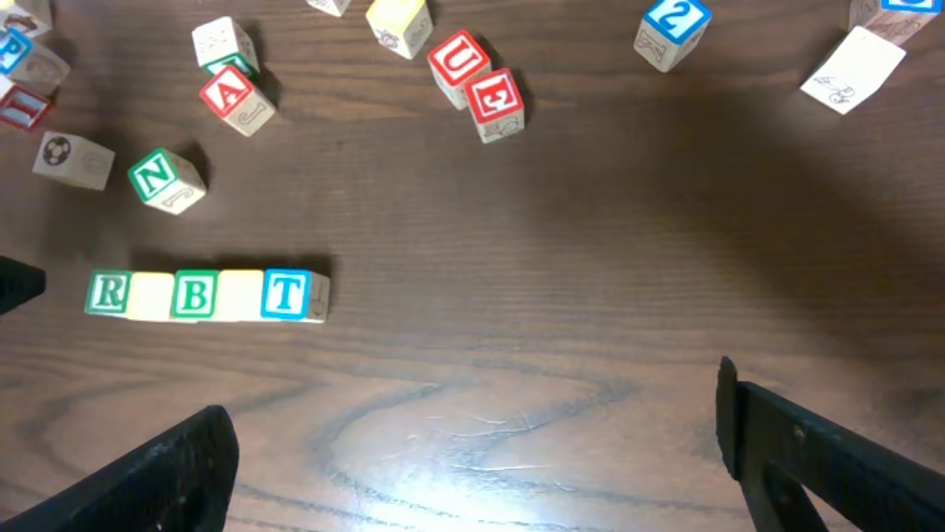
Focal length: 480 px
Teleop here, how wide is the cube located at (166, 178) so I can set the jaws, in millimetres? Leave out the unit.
39
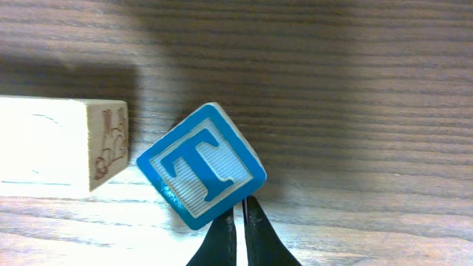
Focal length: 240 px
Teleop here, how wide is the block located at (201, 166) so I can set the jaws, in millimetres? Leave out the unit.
33
